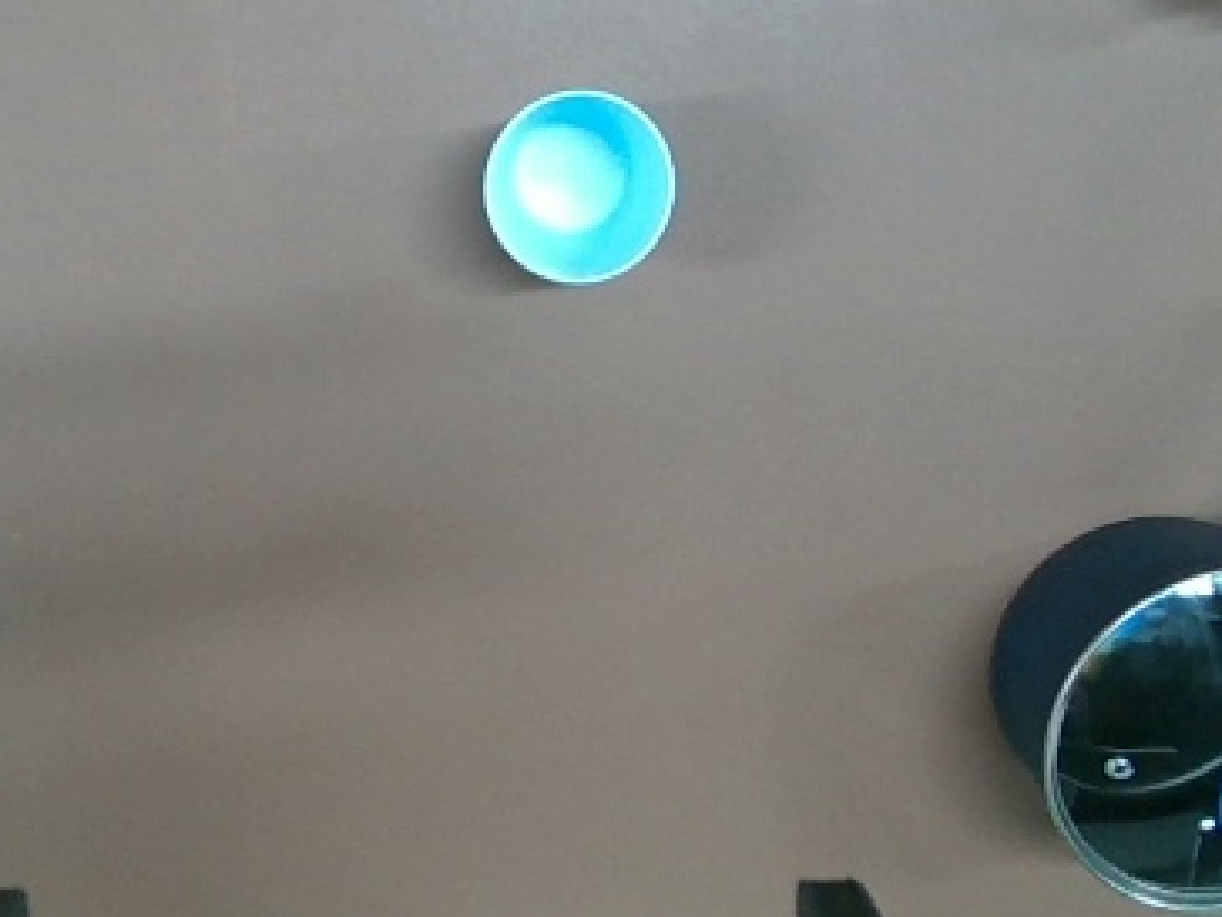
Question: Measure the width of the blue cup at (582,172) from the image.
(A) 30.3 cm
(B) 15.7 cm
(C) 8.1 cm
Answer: (C) 8.1 cm

